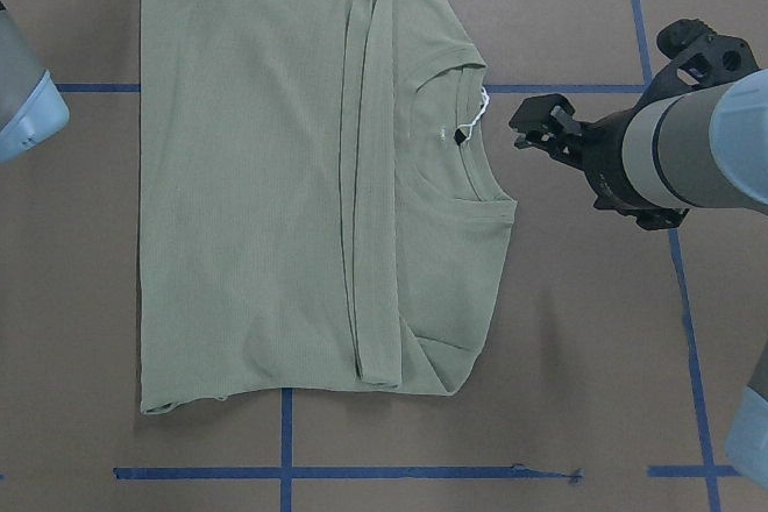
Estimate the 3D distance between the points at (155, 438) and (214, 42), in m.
0.42
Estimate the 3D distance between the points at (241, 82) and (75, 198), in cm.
21.6
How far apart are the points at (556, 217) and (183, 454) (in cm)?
44.5
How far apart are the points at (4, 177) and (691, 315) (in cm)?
71.9
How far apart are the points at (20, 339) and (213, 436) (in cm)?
21.4
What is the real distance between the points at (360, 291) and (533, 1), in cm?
40.2
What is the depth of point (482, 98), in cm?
89.2
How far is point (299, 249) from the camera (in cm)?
82.5
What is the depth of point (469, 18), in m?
0.93
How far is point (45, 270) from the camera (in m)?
0.82
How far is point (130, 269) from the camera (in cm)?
82.4
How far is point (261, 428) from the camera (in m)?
0.77
